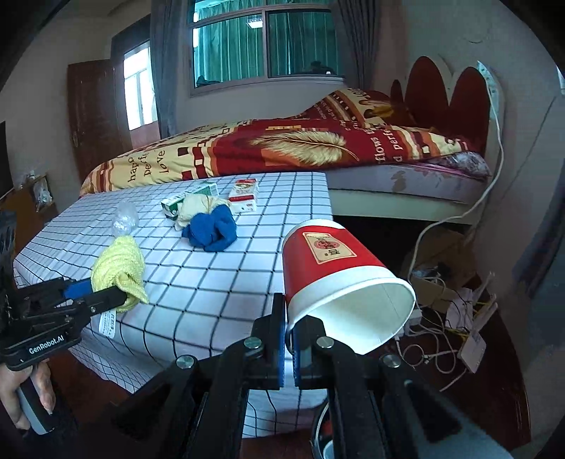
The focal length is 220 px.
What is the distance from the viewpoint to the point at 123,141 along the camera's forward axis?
2037 mm

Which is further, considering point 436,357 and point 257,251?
point 436,357

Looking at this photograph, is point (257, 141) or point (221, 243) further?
point (257, 141)

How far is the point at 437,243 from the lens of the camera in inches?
30.70

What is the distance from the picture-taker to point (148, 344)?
0.649 ft

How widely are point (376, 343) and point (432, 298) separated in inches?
28.50

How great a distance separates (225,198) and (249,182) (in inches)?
2.83

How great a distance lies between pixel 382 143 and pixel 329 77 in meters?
1.598

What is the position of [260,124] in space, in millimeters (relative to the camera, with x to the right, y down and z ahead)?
(-135, -657, 1063)

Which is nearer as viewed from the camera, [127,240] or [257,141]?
[127,240]

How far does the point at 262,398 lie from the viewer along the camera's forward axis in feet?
0.909

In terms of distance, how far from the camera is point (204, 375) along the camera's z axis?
65 mm

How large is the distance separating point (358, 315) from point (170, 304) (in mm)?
215

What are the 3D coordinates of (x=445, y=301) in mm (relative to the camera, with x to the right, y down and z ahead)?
(595, 214, 622)

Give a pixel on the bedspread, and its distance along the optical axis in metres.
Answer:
(282, 148), 0.620 metres

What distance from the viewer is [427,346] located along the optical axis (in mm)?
550

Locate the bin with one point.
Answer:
(323, 438)

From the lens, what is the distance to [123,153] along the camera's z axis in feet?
6.926

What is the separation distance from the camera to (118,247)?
17.0 centimetres
